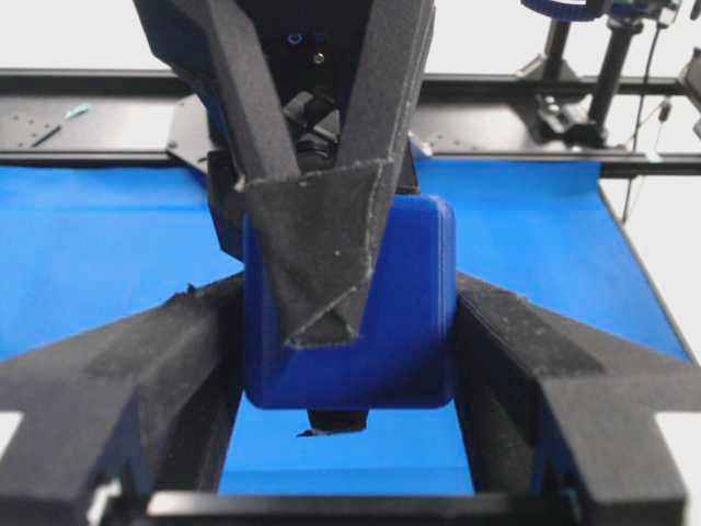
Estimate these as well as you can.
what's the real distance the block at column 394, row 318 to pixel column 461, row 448 about 35.0 centimeters
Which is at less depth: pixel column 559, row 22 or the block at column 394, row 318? the block at column 394, row 318
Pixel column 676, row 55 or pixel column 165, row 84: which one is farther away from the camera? pixel column 676, row 55
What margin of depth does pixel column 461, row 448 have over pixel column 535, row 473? about 36.2 centimeters
